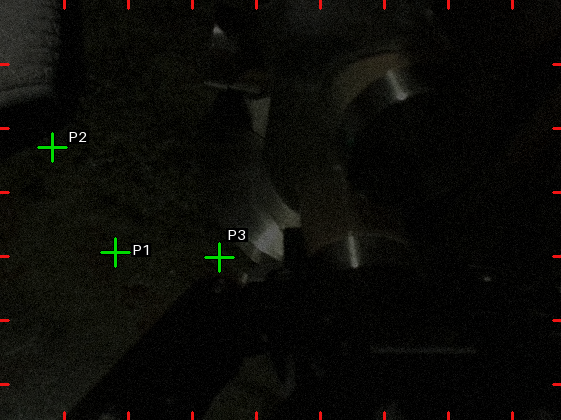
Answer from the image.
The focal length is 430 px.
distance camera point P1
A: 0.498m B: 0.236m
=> B: 0.236m
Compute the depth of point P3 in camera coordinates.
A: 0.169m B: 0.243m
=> B: 0.243m
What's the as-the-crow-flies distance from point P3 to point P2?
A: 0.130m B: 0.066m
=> A: 0.130m
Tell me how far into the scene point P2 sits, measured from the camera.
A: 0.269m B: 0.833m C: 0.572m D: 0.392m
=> A: 0.269m
